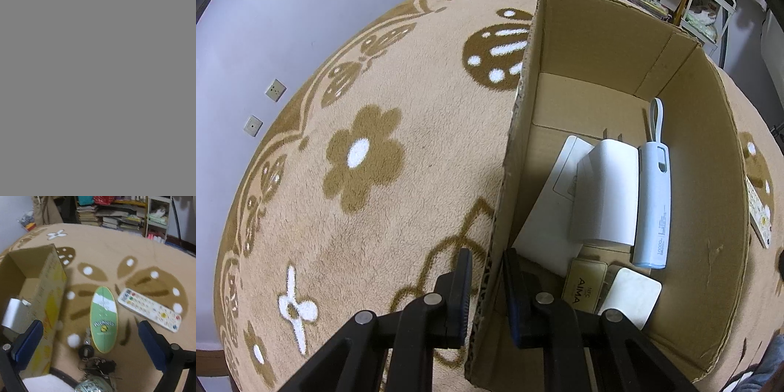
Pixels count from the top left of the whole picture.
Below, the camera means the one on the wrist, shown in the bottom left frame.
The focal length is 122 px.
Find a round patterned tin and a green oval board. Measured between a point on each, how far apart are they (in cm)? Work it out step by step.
Round patterned tin: pixel (93, 391), depth ≈ 13.9 cm
Green oval board: pixel (104, 320), depth ≈ 23.3 cm
Difference in the image plane ≈ 10.4 cm
Depth difference = 23.3 - 13.9 = 9.4 cm
Straight-line distance = √(difference in the image plane² + depth difference²) = √(10.4² + 9.4²) = 14.0 cm
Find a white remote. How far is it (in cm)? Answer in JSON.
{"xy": [149, 309], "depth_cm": 22.1}
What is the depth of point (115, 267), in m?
0.317
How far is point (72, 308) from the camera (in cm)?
26.4
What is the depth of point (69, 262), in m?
0.346
